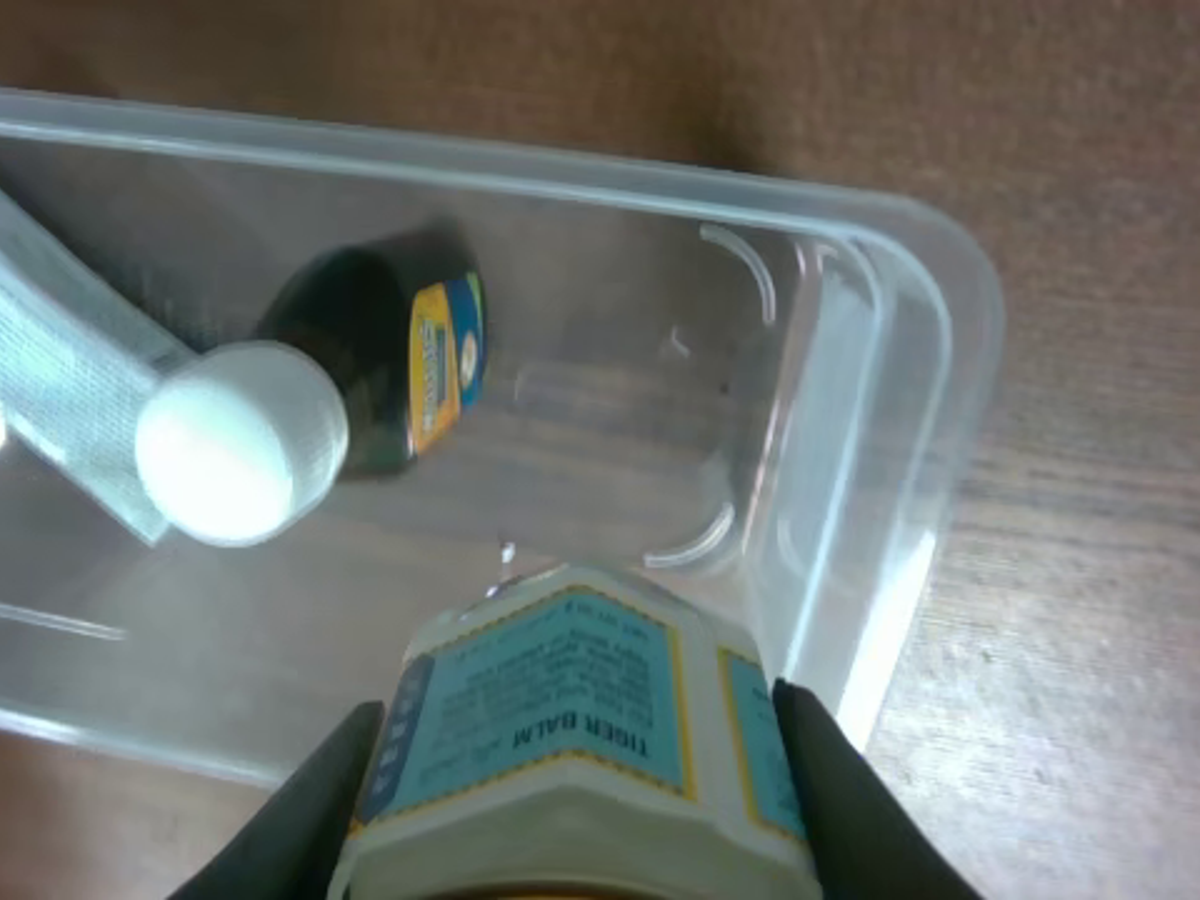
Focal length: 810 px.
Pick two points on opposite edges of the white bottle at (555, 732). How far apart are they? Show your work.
Real size ≈ 3.9 cm
Edges: (383, 732), (778, 732)
Size in pixels = 778 - 383 = 395 px
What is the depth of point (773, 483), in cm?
23.6
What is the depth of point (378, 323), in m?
0.161
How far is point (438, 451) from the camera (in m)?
0.250
